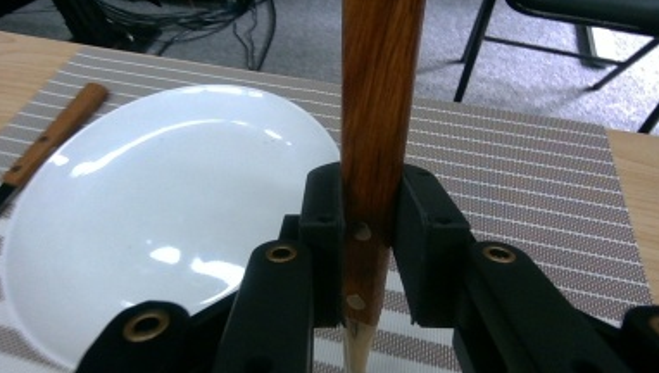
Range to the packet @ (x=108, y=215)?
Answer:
packet not found
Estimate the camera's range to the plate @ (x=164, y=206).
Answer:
0.241 m
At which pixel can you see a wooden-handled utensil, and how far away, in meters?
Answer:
(x=378, y=102), 0.078 m
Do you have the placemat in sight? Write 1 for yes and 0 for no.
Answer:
1
